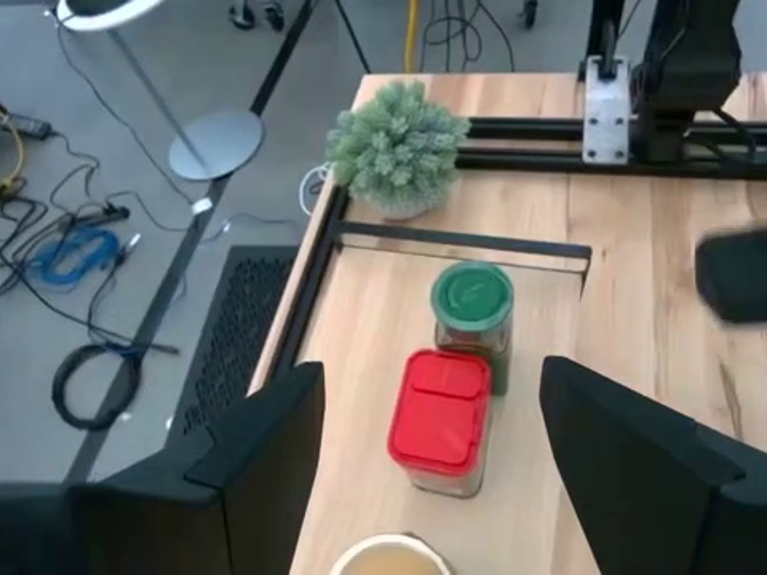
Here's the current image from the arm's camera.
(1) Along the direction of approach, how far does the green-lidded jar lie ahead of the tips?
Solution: 166 mm
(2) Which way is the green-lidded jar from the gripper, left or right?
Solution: Right
